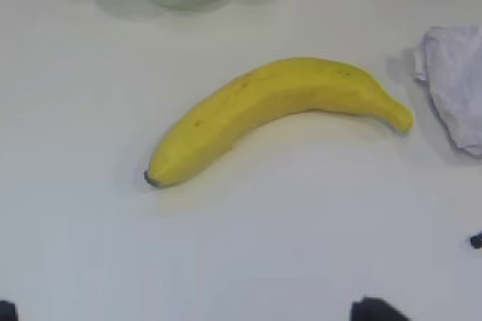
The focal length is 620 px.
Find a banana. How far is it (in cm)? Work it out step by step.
Location: (288, 87)
Endpoints: (165, 136), (380, 87)
Apparent size = √((380 - 165)² + (136 - 87)²) = 221 px
Real size ≈ 16.7 cm
Depth = focal length · real size / apparent size = 620 · 16.7 / 221 = 46.9 cm
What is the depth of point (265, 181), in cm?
43.8
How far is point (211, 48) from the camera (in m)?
0.530
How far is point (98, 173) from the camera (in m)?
0.444
